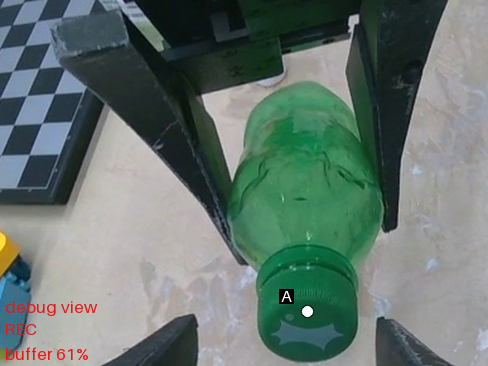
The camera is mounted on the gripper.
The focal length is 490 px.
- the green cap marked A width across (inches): 1.1
